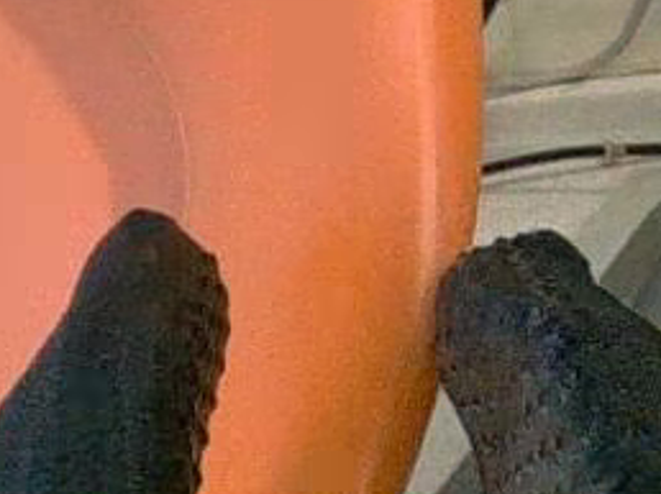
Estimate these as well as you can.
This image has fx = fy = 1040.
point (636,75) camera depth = 50.5 cm
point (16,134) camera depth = 17.8 cm
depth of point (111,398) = 7.1 cm
